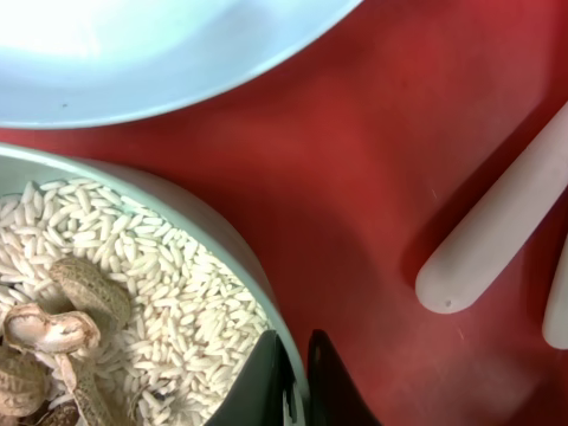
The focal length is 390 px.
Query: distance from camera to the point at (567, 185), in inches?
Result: around 4.1 in
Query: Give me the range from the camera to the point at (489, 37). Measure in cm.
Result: around 9.4 cm
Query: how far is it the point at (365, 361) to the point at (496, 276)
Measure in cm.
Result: around 5.0 cm
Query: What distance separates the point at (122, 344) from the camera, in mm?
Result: around 103 mm
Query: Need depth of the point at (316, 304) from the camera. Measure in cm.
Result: around 11.7 cm
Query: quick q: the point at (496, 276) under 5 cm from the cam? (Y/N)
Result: N
